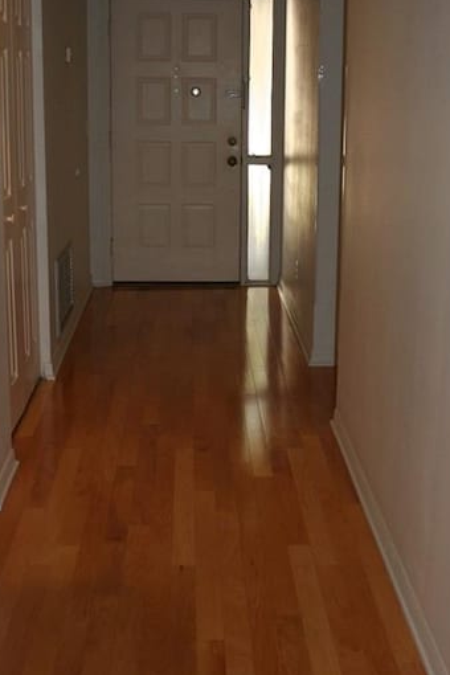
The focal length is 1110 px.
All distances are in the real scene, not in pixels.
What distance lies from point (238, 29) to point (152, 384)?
323 centimetres

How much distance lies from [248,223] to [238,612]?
5.03 m

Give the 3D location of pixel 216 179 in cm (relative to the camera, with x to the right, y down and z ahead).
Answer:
(-6, -113, 792)

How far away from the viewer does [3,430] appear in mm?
4216

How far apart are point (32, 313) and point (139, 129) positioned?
286 centimetres

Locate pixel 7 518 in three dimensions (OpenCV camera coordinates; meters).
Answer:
(-0.77, 0.64, 3.96)

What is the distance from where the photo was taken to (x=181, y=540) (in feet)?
12.5

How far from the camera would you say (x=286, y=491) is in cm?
424

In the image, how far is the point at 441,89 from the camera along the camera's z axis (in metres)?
2.90

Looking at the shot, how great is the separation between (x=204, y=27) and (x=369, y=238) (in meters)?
4.15

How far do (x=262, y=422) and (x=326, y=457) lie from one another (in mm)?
505

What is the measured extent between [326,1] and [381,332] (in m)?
2.45

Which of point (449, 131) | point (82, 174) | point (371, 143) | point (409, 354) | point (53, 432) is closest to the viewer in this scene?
point (449, 131)

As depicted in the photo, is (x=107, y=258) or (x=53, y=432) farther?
(x=107, y=258)

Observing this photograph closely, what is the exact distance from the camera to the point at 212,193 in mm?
7944

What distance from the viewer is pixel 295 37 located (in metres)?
6.92

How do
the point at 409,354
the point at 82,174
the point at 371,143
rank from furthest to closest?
1. the point at 82,174
2. the point at 371,143
3. the point at 409,354

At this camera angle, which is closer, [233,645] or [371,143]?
[233,645]

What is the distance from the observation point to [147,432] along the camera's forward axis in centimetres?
485

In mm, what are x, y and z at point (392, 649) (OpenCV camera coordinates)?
(467, 868, 3113)

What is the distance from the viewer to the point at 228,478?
435 cm

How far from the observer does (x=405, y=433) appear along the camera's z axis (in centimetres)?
336

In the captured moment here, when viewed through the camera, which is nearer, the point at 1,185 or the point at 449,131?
the point at 449,131
